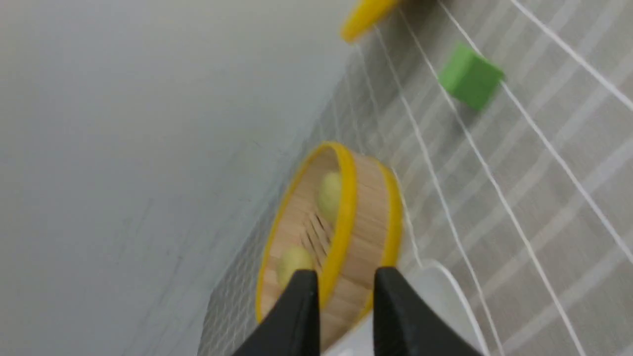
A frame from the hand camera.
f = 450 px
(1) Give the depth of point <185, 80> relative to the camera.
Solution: From the viewpoint of this photo, point <185, 80> is 79.9 cm away.
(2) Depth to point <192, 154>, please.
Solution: Point <192, 154> appears at a camera distance of 88.6 cm.
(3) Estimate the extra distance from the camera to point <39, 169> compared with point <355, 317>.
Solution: Depth-wise, point <39, 169> exceeds point <355, 317> by 43.0 cm.
